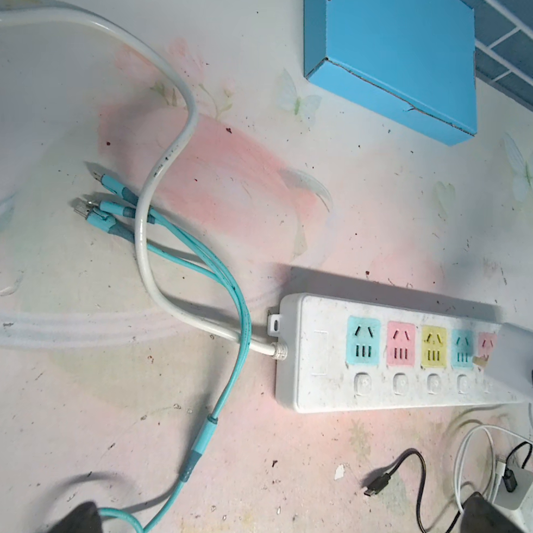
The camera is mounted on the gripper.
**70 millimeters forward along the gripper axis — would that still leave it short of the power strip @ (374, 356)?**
yes

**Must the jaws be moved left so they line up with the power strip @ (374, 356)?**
no

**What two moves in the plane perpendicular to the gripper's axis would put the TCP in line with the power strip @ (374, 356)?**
72 millimeters to the right / 78 millimeters down

